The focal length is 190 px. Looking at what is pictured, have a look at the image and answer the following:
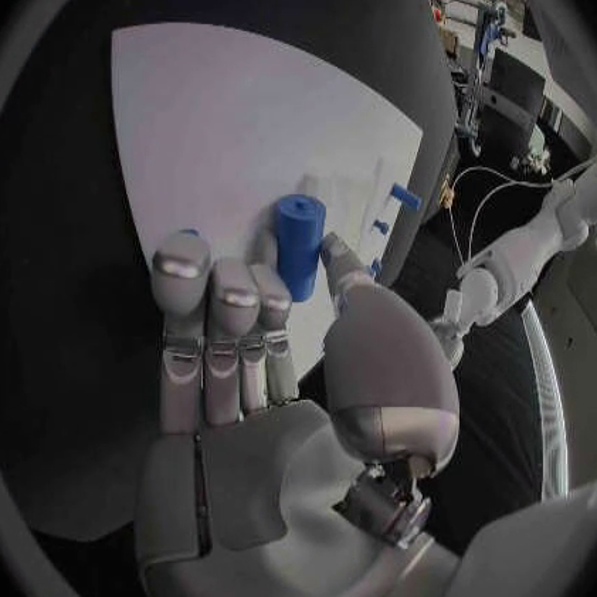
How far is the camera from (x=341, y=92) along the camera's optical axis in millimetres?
103

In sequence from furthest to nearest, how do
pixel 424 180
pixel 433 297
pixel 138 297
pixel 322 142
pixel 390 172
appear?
pixel 433 297 > pixel 424 180 > pixel 390 172 > pixel 322 142 > pixel 138 297

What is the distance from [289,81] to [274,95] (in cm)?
1.3

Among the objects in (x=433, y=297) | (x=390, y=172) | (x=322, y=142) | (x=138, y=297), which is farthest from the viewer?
(x=433, y=297)

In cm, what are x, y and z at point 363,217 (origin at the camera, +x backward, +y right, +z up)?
(-21.3, 7.8, 7.7)

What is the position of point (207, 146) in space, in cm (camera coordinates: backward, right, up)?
(-7.2, -4.2, 5.7)

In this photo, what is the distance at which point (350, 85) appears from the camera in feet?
0.34

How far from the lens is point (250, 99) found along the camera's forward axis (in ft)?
0.24

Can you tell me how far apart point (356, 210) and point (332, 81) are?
115 mm

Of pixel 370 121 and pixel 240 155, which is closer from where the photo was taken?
pixel 240 155

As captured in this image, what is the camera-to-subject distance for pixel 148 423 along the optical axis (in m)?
0.13

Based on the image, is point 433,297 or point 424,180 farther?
point 433,297

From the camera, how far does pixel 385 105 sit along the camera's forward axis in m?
0.14

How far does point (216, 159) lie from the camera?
7.8 centimetres

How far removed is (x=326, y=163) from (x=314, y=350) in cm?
25.9

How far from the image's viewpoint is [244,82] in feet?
0.22

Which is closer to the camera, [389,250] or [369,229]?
[369,229]

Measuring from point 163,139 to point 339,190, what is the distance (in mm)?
139

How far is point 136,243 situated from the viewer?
0.07 meters

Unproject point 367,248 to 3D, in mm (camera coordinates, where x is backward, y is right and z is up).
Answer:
(-277, 106, 61)

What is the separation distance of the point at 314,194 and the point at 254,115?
70 millimetres

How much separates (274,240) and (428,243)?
253.2 centimetres

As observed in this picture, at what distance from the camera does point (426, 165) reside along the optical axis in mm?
336
